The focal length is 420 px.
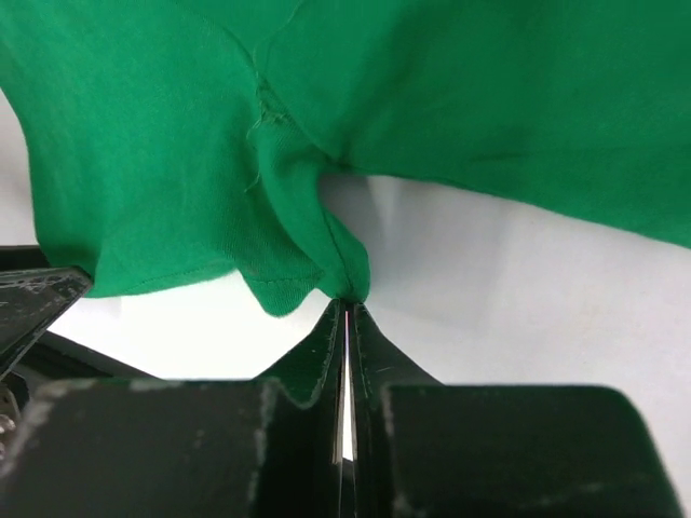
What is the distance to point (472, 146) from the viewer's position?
0.135 metres

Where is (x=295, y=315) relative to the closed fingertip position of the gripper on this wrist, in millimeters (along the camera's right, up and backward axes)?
(-24, -8, -41)

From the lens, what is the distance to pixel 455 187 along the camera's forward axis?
5.62 inches

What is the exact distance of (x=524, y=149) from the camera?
13.0cm

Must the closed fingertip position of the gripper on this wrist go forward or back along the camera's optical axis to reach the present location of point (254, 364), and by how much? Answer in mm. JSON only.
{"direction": "forward", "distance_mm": 64}

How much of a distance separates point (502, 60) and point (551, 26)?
0.048ft

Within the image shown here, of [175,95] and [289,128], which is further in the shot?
[175,95]

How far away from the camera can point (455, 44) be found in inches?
4.92

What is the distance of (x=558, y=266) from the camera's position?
5.45 inches

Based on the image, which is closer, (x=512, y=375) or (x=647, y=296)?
(x=647, y=296)

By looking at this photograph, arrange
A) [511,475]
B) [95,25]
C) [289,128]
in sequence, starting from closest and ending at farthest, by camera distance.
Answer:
[511,475] < [289,128] < [95,25]

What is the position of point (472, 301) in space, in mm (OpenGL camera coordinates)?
(45, -15, -155)

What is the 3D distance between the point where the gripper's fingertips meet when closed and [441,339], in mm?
42

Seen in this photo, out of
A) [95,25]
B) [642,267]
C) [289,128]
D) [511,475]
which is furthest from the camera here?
[95,25]

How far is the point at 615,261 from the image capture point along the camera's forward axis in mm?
131

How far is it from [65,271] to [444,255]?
0.162m

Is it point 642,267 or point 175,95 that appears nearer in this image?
point 642,267

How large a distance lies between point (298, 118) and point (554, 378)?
0.132m

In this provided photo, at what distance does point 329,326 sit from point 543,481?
3.44 inches

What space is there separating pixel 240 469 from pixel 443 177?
127 mm

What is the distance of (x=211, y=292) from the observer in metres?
0.207

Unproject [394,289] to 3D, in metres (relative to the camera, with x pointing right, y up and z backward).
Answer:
(0.017, -0.011, -0.166)

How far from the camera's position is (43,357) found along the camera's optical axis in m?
0.278

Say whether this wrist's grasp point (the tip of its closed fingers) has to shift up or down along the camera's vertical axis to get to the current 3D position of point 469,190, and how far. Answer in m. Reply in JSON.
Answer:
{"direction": "up", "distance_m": 0.041}

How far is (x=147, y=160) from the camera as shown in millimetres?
192

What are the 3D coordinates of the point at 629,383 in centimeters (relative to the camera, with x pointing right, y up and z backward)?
(9.6, -4.2, -14.3)
